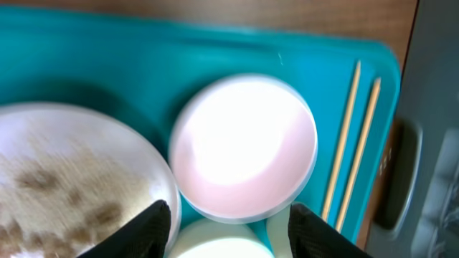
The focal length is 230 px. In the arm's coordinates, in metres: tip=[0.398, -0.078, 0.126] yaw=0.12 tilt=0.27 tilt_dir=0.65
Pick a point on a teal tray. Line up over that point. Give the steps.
Teal tray: pixel (125, 67)
Where the gripper would land: (197, 125)
Gap right in the image ≈ -0.055 m
Gap up in the image ≈ 0.051 m
Image right, in the arm's axes = (cos(yaw), sin(yaw)) = (cos(0.12), sin(0.12)) = (0.993, 0.120)
Image up, in the arm's axes = (-sin(yaw), cos(yaw)) = (-0.120, 0.993)
Move = gap right · image right + gap up · image up = -0.055 · (0.993, 0.120) + 0.051 · (-0.120, 0.993) = (-0.061, 0.044) m
Target = tip + move = (0.398, -0.078) + (-0.061, 0.044) = (0.337, -0.034) m
Distance to move = √((-0.061)² + 0.044²) = 0.075 m
Already lined up (within 0.02 m)? 0.075 ≥ 0.02, so no
